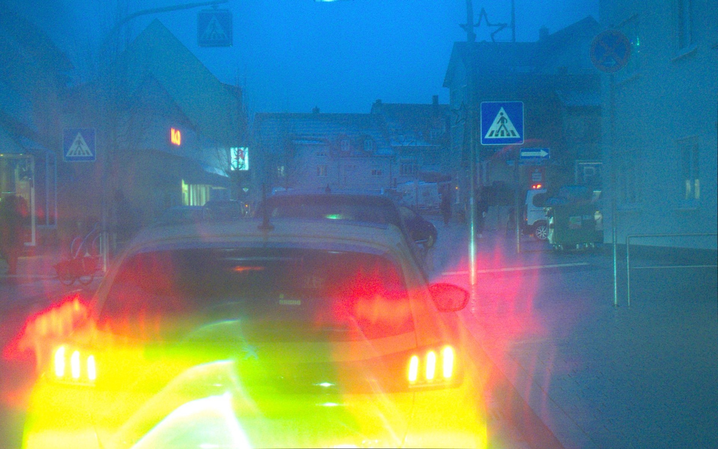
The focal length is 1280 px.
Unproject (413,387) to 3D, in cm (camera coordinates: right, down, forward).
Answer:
(19, 57, 435)

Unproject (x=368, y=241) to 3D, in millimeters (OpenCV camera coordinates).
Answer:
(49, 86, 5186)

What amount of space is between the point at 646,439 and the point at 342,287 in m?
4.02

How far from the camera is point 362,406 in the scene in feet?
14.0

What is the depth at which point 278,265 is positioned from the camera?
4.68 metres

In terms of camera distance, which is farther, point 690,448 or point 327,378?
point 690,448

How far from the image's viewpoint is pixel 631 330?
13927 mm

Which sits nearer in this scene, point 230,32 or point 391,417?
point 391,417

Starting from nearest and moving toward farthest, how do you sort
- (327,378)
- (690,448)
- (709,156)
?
(327,378) < (690,448) < (709,156)

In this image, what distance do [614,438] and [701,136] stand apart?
15.7 metres

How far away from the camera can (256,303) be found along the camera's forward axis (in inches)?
182

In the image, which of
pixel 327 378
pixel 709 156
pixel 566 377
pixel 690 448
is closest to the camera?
pixel 327 378

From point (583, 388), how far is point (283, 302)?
19.4 feet

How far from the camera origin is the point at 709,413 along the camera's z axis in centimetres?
869

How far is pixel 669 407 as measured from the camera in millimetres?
9182

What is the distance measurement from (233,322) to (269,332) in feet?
0.62

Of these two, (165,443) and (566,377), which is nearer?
(165,443)

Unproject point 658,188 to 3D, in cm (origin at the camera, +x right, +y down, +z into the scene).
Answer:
(604, -63, 2562)

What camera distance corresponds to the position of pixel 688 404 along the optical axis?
9.15 m

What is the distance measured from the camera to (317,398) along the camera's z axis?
4250 millimetres

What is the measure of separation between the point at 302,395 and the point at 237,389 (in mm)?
215

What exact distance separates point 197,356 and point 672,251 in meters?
21.5

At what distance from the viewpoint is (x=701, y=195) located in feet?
75.5
